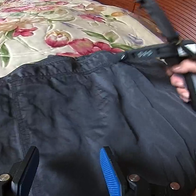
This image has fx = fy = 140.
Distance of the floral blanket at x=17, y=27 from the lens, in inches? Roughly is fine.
The floral blanket at x=17, y=27 sits about 16 in away.
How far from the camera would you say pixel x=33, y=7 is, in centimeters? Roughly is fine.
It's 67 cm away.
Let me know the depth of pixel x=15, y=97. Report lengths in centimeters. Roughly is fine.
Maybe 17 cm.
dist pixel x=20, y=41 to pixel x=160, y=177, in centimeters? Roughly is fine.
44 cm or so.
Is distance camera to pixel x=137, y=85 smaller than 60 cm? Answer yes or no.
yes
